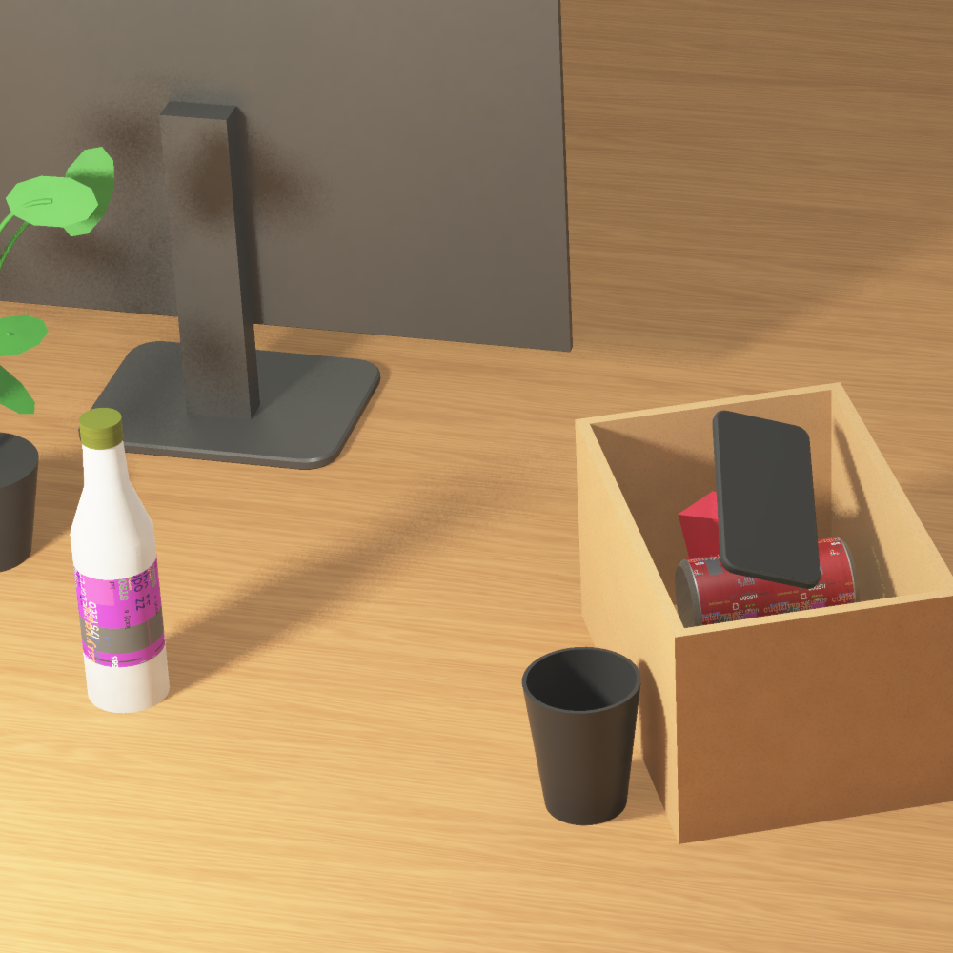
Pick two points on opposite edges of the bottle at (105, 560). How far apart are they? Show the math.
Real size ≈ 5.9 cm
Opposite edges: (74, 564), (156, 556)
Apparent size = √((156 - 74)² + (564 - 556)²) = 82 px
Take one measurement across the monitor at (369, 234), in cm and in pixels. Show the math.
Real size ≈ 46.0 cm
Opposite edges: (20, 234), (568, 234)
Apparent size = 568 - 20 = 548 px
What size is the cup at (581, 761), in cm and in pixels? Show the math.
Real size ≈ 12.3 cm
Opposite edges: (581, 647), (581, 824)
Apparent size = 824 - 647 = 177 px
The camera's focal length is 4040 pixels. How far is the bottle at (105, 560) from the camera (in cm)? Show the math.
Depth = focal length · real size / apparent size = 4040 · 5.9 / 82 = 290.7 cm
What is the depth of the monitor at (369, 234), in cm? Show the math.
Depth = focal length · real size / apparent size = 4040 · 46.0 / 548 = 339.1 cm
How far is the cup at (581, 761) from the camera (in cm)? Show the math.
Depth = focal length · real size / apparent size = 4040 · 12.3 / 177 = 280.7 cm
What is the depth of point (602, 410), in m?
3.295
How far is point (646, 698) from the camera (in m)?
2.821
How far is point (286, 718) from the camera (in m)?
2.932
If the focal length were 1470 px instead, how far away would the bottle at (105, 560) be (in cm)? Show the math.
Depth = focal length · real size / apparent size = 1470 · 5.9 / 82 = 105.8 cm
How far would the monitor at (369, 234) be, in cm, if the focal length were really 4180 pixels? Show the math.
Depth = focal length · real size / apparent size = 4180 · 46.0 / 548 = 350.9 cm
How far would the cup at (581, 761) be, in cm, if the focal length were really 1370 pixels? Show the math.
Depth = focal length · real size / apparent size = 1370 · 12.3 / 177 = 95.2 cm
